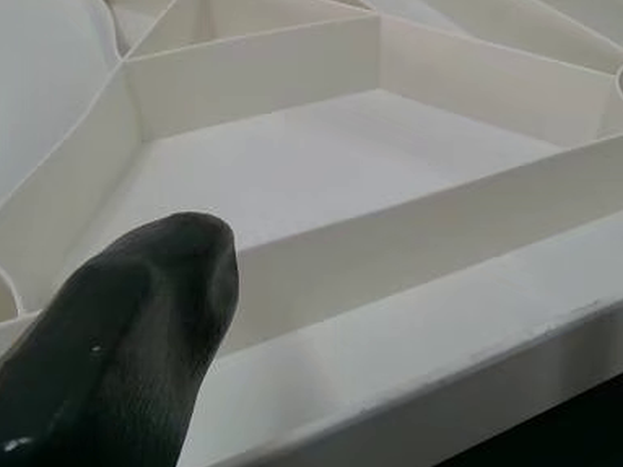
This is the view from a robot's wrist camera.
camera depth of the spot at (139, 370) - 3 inches
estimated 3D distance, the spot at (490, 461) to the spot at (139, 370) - 4 inches
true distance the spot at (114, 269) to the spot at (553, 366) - 4 inches
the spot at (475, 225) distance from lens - 7 inches
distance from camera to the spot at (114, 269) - 3 inches
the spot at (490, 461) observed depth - 6 inches
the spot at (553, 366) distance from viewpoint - 5 inches
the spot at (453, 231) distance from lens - 6 inches
